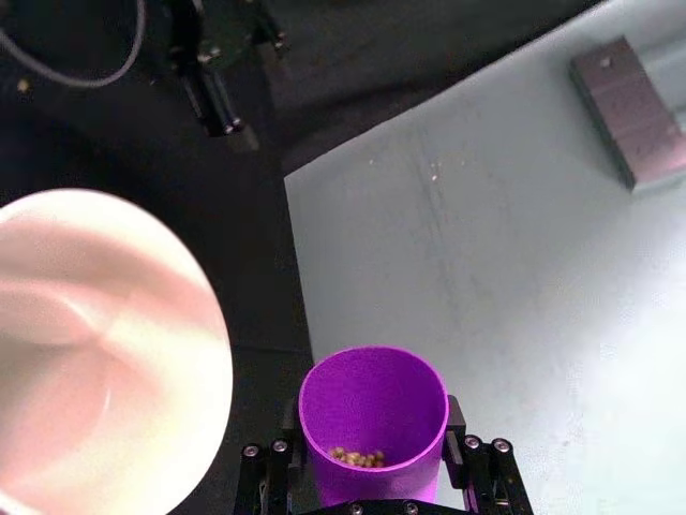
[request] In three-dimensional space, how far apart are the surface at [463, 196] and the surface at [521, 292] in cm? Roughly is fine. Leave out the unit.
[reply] 21
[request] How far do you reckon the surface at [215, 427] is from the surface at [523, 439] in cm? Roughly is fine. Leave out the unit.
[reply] 60
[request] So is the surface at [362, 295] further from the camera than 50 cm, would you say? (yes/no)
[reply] yes
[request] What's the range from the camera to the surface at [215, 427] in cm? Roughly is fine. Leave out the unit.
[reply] 20
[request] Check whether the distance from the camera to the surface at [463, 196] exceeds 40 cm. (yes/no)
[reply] yes
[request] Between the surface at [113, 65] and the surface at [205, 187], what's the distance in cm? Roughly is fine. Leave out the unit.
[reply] 12
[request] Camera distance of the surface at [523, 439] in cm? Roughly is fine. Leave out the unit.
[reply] 65
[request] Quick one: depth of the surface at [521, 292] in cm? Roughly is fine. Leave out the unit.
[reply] 71
